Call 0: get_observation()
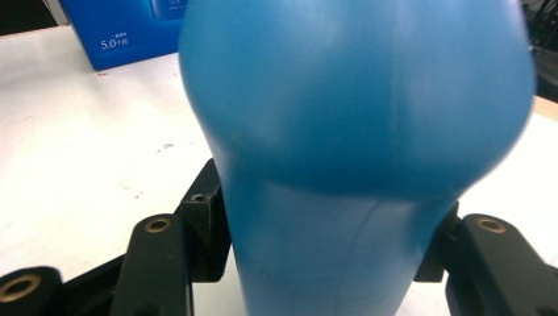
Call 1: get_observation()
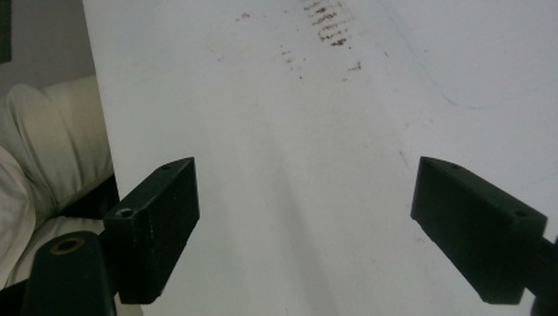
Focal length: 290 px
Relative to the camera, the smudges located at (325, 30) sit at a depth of 11.4 inches.
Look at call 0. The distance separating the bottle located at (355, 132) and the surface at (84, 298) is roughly 2.7 inches.
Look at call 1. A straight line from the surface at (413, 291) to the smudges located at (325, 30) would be 9.7 inches long.
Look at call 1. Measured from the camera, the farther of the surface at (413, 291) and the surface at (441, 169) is the surface at (413, 291).
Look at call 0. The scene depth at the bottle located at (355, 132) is 1.6 inches.
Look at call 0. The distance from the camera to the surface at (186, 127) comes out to 11.3 inches.
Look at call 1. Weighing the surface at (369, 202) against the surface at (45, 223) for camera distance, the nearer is the surface at (369, 202).
